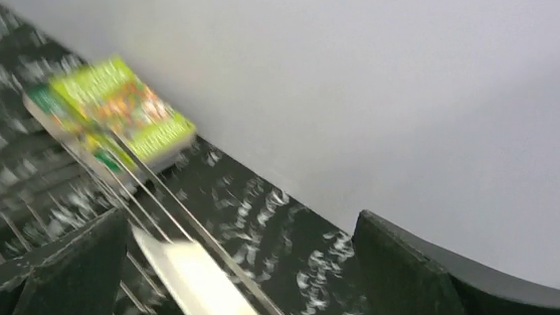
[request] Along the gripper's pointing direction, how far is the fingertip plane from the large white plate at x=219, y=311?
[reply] around 3.4 centimeters
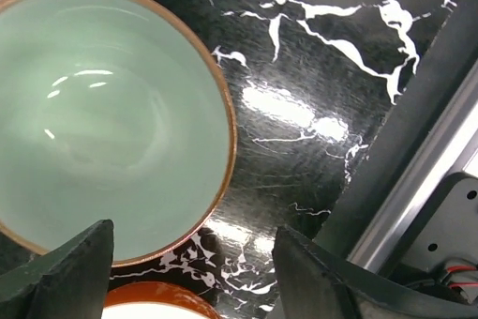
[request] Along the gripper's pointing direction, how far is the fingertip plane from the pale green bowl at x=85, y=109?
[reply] around 8.0 centimeters
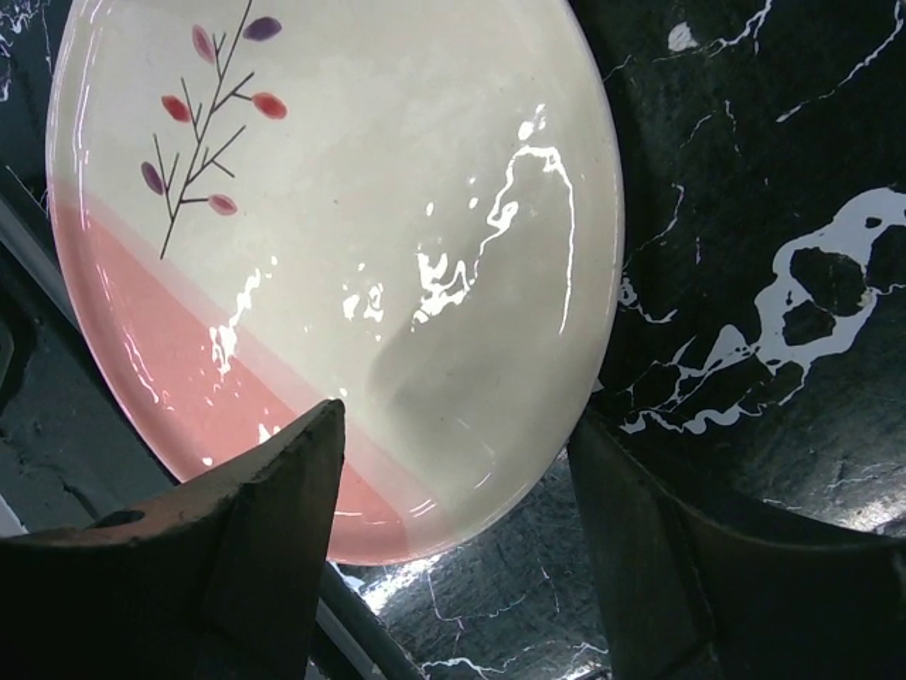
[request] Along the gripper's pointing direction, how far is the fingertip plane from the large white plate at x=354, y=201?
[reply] around 5.1 centimeters
